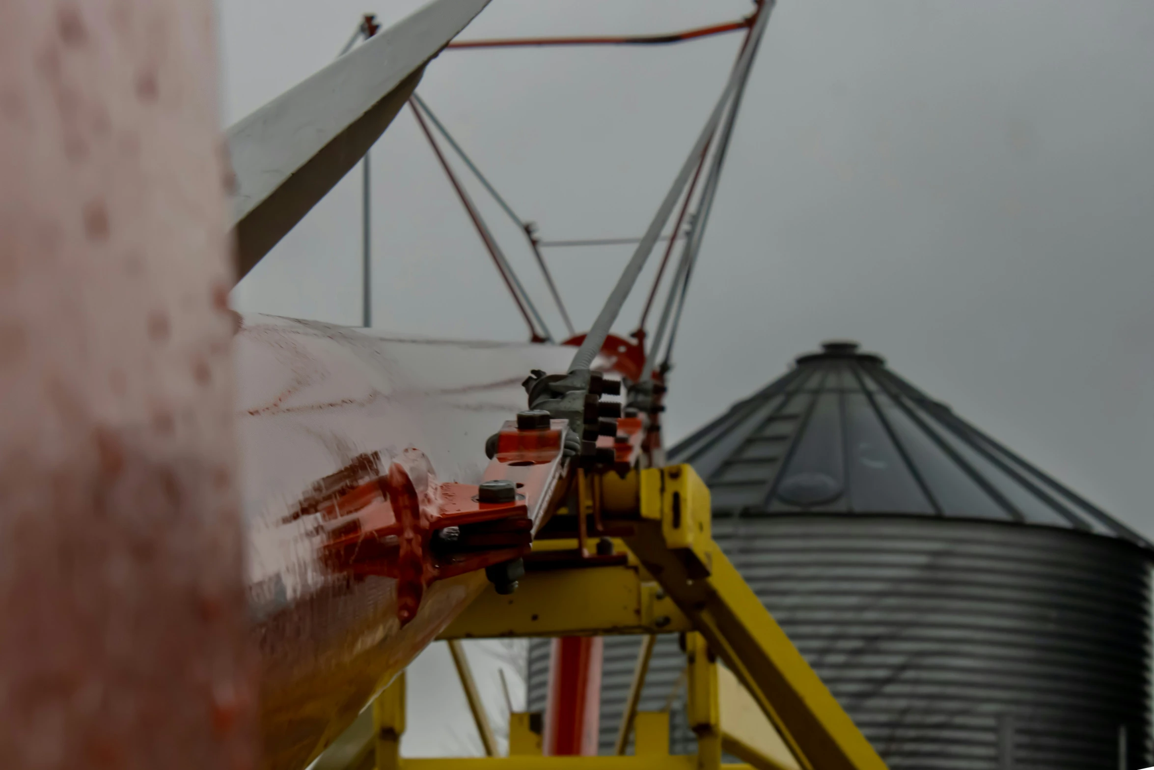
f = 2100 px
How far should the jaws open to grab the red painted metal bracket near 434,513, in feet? 0.3 feet.
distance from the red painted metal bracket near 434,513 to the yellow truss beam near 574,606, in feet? 5.5 feet.
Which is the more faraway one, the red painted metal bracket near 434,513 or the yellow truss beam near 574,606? The yellow truss beam.
